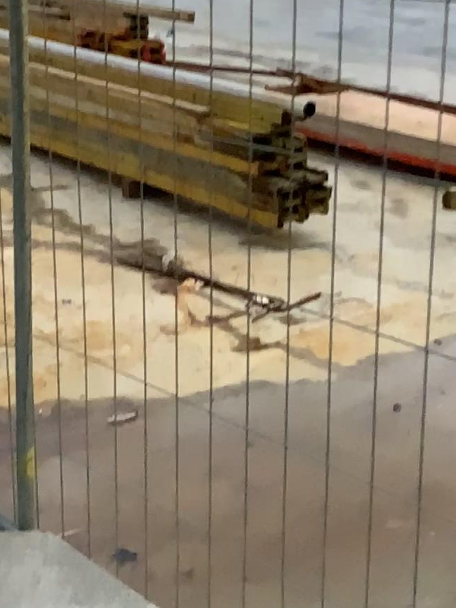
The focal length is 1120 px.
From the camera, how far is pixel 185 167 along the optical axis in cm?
225

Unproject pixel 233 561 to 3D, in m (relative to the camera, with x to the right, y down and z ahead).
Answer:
(0.01, 0.68, 3.02)

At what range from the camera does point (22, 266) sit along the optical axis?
8.56ft

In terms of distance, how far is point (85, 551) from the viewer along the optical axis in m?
3.30

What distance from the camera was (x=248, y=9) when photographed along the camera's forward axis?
6.56 feet

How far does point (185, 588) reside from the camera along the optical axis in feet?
9.65

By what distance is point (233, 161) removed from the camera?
84.8 inches

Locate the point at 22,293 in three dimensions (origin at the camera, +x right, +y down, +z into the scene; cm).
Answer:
(-48, -3, 264)

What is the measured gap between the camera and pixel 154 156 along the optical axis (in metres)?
2.30

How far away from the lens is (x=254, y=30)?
6.57ft

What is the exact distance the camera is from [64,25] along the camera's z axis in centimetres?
236
